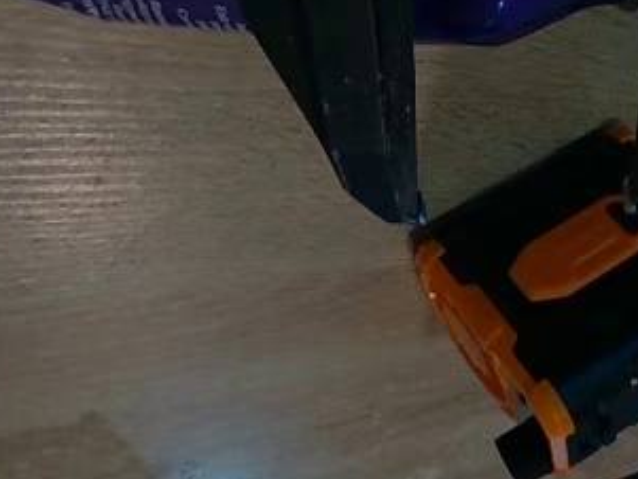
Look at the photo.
Operator: I want to know how far point <528, 278> is from the camera.
Robot: The camera is 9.5 in from point <528, 278>.
Operator: How far away from the viewer does point <208, 318> sit?
Robot: Roughly 10.3 in from the viewpoint.
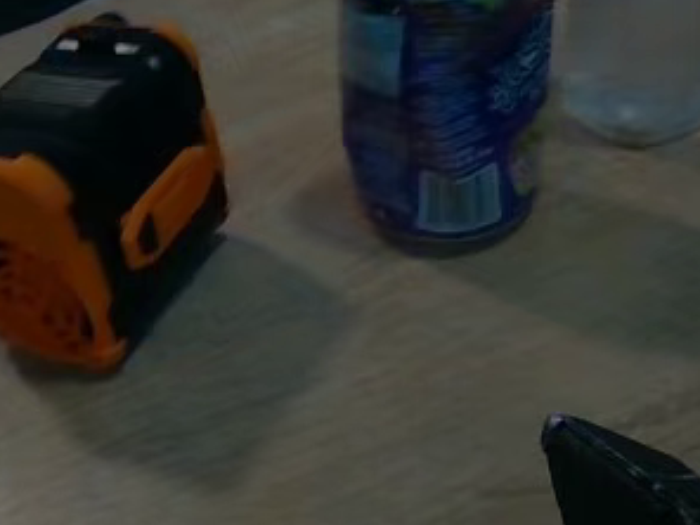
Operator: I want to know how far the can at pixel <450, 57> is from the camera.
Robot: The camera is 10.4 in from the can at pixel <450, 57>.
Operator: How far away from the viewer does point <433, 124> sit?
Robot: Roughly 10.9 in from the viewpoint.
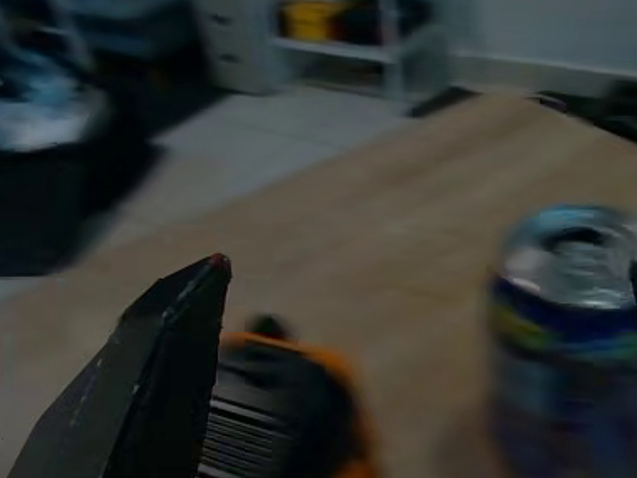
Operator: I want to know how far the can at pixel <567, 358> is from the camera.
Robot: The camera is 7.2 in from the can at pixel <567, 358>.
Operator: How far away from the viewer does point <295, 389> sit?
Robot: Roughly 7.9 in from the viewpoint.
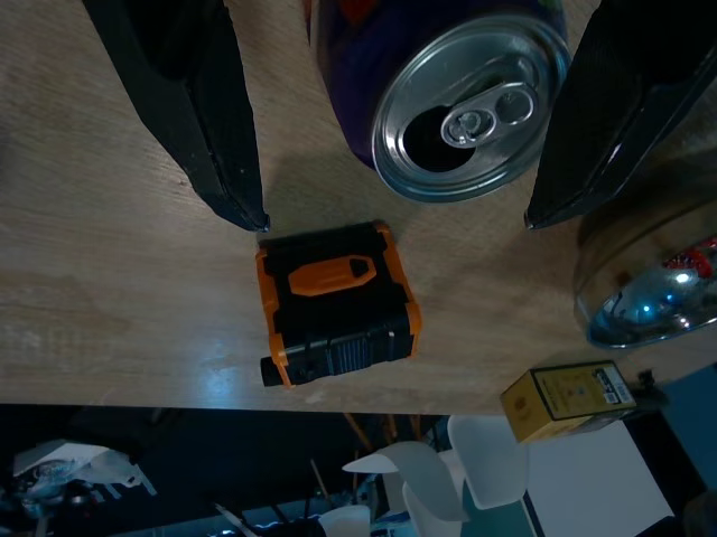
Operator: I want to know how far the can at pixel <454, 101> is from the camera.
Robot: The camera is 4.7 in from the can at pixel <454, 101>.
Operator: How far away from the viewer does point <335, 200> sit?
Robot: Roughly 10.4 in from the viewpoint.
